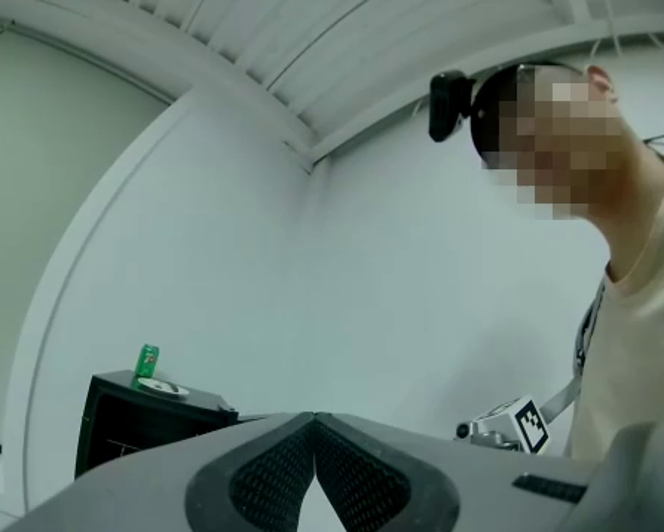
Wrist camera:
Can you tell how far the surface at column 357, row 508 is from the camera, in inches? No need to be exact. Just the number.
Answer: 2
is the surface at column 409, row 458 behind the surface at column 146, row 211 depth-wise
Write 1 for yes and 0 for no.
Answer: 0
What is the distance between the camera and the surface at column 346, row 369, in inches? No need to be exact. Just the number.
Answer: 30
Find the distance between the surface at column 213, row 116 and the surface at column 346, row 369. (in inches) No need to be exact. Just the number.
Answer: 63
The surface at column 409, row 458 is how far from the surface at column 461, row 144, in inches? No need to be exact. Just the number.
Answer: 52
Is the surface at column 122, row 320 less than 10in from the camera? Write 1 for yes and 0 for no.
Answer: 0
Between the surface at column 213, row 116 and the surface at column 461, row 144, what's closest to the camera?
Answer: surface at column 461, row 144
